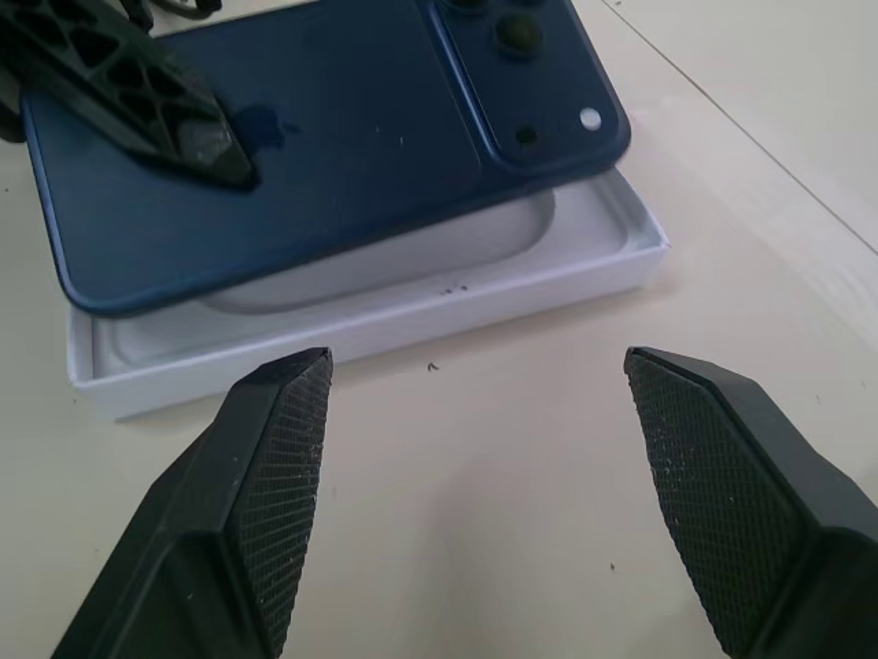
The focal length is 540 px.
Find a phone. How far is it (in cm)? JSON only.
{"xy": [388, 117], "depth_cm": 15.1}
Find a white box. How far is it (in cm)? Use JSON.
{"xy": [580, 240], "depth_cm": 19.9}
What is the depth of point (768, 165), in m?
0.236
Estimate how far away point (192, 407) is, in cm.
15.5
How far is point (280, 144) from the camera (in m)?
0.145
